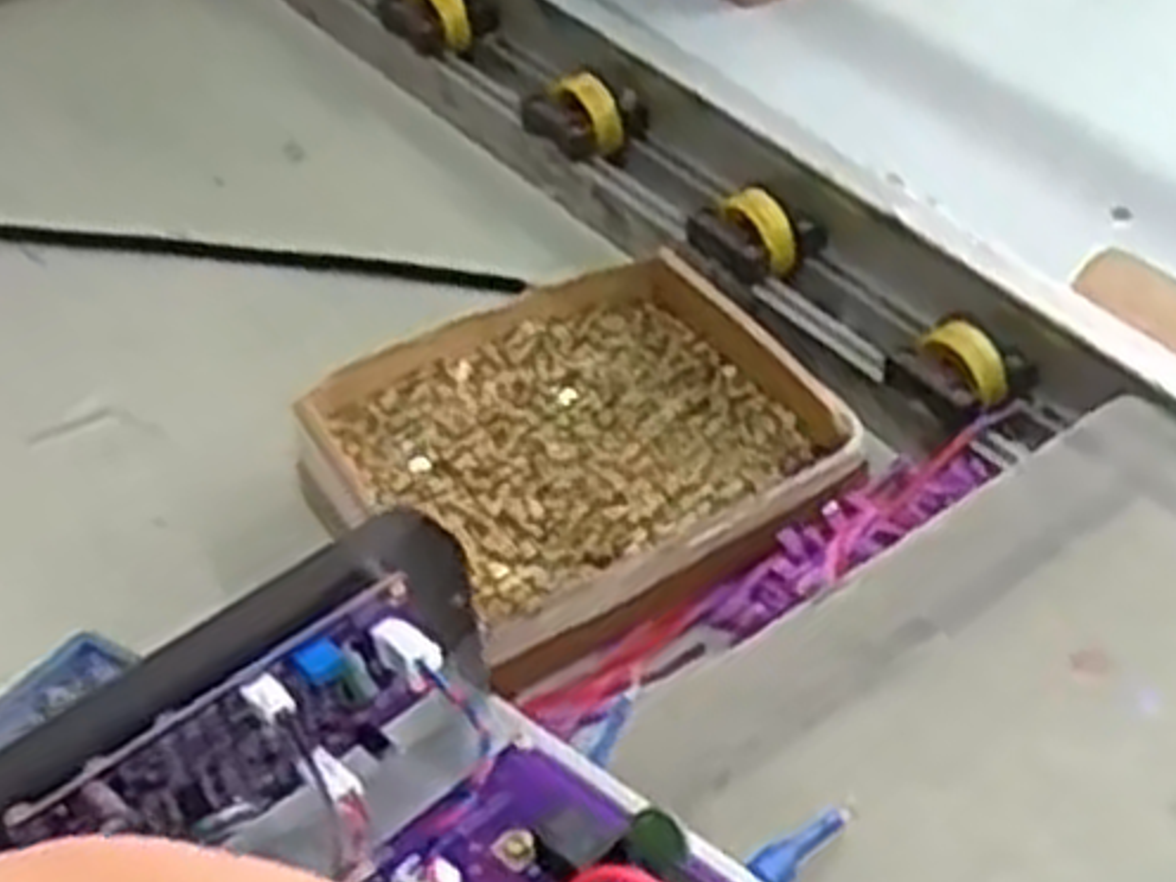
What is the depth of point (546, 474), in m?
0.850
